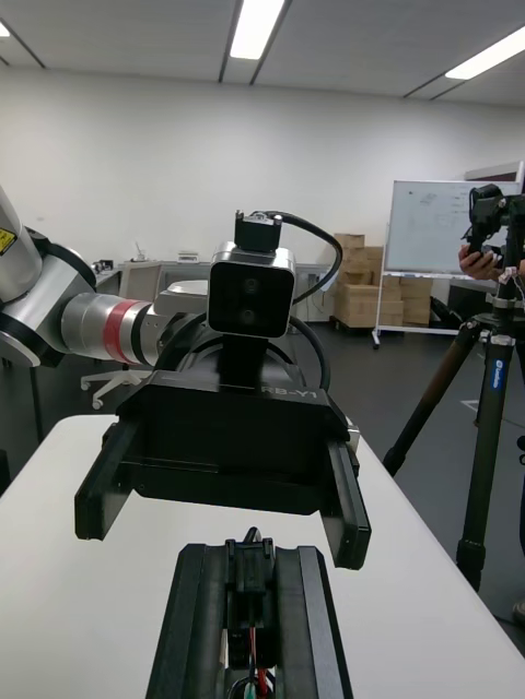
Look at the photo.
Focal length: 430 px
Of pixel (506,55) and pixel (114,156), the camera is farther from pixel (114,156).
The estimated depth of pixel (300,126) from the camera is 15 feet.
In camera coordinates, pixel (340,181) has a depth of 16 feet.
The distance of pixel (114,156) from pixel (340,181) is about 8 feet.
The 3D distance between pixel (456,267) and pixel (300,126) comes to 8 feet.
